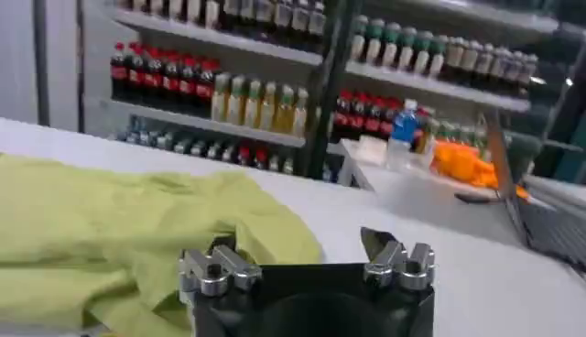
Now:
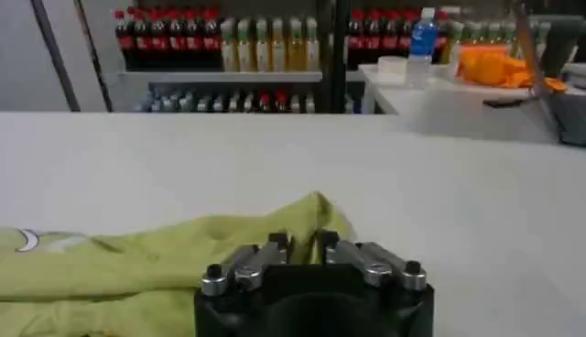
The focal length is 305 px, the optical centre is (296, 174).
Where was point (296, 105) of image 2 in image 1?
[274, 166]
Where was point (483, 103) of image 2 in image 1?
[455, 196]
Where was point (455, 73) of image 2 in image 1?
[430, 164]
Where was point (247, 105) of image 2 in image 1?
[226, 156]
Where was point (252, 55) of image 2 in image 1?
[241, 110]
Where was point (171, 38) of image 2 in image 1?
[165, 78]
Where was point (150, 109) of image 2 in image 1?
[126, 140]
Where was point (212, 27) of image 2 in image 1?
[208, 76]
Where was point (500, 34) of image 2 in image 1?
[470, 138]
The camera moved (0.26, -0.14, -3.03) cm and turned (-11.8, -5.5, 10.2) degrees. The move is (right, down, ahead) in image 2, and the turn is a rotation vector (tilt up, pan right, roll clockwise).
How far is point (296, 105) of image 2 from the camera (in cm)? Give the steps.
In image 1: (274, 166)
Lens distortion: small
Corrected for the turn = (274, 166) rotated by (11.8, 5.5, -10.2) degrees = (296, 104)
Shift in y = 104 - 105 = -1 px, too small to triangulate
Estimated depth ≈ 139.3 cm
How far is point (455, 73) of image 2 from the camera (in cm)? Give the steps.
In image 1: (430, 164)
Lens distortion: small
Corrected for the turn = (430, 164) rotated by (11.8, 5.5, -10.2) degrees = (462, 69)
Shift in x = 462 - 455 = 7 px, too small to triangulate
Estimated depth ≈ 102.4 cm
